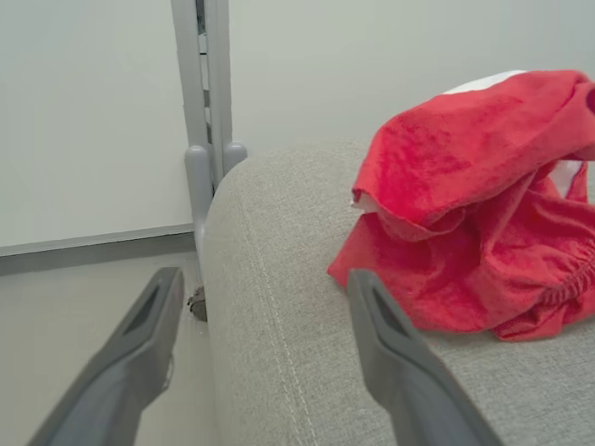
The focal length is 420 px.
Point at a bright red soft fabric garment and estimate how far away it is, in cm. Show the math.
Pixel: (492, 249)
Edges: (445, 93), (524, 339)
Apparent size = √((524 − 445)² + (339 − 93)²) = 258 px
True size ≈ 13.2 cm
Distance = focal length × true size / apparent size = 420 × 13.2 / 258 = 21.5 cm
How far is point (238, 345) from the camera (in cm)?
29.4
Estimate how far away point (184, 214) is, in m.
0.79
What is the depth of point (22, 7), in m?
0.55
